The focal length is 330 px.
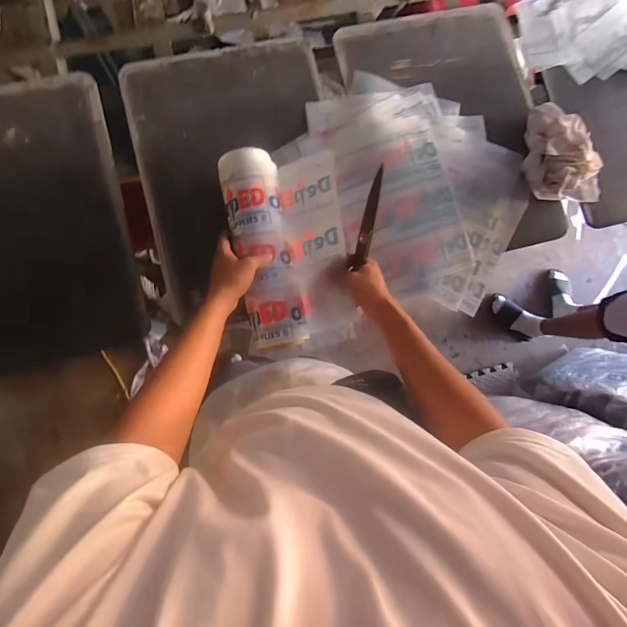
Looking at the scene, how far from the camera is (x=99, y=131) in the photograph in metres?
0.657

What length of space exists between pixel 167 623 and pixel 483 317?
153.5 centimetres

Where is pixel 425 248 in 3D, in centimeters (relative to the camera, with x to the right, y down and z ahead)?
(22.6, -13.2, 66.9)

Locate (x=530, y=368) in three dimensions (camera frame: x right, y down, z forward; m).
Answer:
(0.956, 0.243, 1.461)

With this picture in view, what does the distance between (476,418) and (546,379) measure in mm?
1213

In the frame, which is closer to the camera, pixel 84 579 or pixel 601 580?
pixel 601 580

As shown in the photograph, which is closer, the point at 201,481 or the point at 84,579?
the point at 84,579

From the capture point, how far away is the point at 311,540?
223mm

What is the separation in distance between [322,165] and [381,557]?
589 millimetres

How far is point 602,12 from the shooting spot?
72.7 centimetres

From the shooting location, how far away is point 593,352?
143.4 cm

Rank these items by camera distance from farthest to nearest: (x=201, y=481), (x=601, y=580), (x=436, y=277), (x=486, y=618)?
(x=436, y=277), (x=201, y=481), (x=601, y=580), (x=486, y=618)

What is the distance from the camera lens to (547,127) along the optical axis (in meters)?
0.693

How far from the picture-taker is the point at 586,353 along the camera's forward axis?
57.87 inches

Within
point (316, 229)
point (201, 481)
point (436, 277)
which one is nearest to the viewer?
point (201, 481)

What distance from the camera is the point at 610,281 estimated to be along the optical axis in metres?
1.507

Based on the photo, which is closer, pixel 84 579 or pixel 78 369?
pixel 84 579

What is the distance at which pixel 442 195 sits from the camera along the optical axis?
679mm

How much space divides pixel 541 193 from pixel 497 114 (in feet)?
0.660

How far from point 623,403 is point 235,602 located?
1500 millimetres

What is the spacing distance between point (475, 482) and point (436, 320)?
46.67 inches

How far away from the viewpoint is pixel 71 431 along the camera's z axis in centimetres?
132.3

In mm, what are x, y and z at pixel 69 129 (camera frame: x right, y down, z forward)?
(-481, -364, 654)
